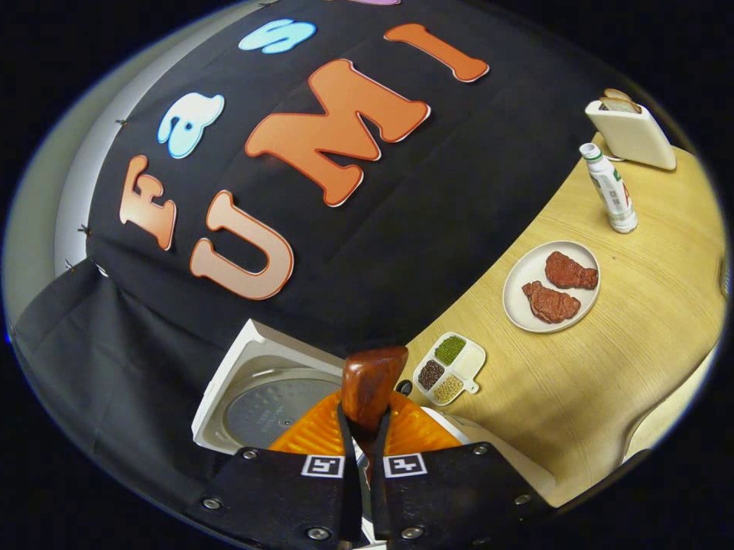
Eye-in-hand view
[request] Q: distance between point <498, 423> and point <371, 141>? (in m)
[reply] That's roughly 0.683 metres.
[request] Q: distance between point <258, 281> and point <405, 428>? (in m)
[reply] That's roughly 0.667 metres.
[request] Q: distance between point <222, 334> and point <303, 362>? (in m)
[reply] That's roughly 0.730 metres.
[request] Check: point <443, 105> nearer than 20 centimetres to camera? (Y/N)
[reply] N
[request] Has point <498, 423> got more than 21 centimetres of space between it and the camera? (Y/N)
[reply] Y
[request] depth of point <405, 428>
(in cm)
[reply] That's 9.0 centimetres.
